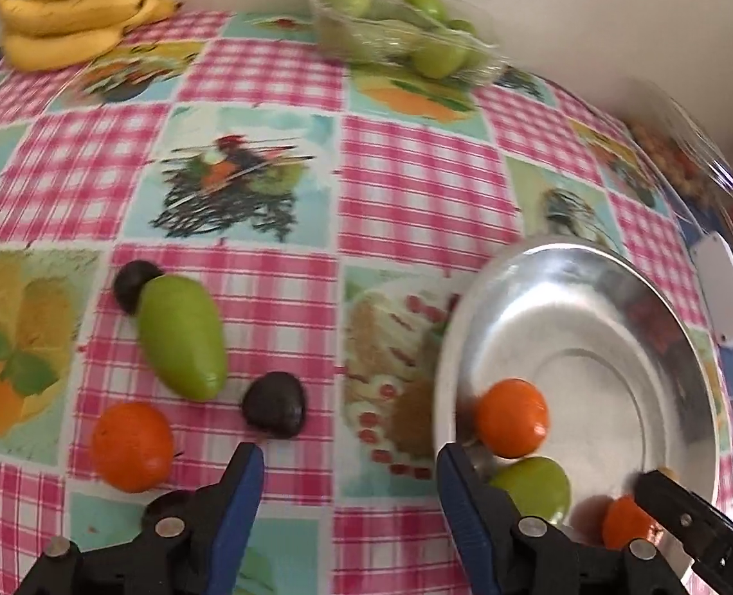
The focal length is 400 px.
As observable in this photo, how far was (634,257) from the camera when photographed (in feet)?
0.93

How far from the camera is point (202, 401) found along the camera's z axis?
0.14m

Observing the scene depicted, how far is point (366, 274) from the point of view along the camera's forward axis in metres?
0.21

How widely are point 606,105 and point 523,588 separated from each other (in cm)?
57.2

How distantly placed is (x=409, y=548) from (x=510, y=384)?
87 mm

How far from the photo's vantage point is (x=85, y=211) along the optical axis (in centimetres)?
18.5

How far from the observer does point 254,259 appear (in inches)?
7.65

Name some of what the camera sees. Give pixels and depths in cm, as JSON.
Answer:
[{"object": "bowl", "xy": [594, 270], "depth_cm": 22.4}, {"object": "green mango", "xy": [182, 344], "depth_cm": 13.7}]

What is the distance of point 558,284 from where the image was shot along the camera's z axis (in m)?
0.23

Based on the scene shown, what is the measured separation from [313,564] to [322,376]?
8.5cm

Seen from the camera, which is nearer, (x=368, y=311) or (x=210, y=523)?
(x=210, y=523)

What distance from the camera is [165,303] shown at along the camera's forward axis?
0.14 metres

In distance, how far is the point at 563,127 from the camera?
355mm

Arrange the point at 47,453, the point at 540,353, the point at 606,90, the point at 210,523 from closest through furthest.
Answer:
the point at 210,523 < the point at 47,453 < the point at 540,353 < the point at 606,90

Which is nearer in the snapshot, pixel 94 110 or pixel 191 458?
pixel 191 458

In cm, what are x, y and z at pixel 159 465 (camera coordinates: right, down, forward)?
(-7.6, 6.0, 12.1)

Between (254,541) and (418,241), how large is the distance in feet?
0.58

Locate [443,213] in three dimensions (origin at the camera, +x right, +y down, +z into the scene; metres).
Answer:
(0.048, -0.054, 0.241)
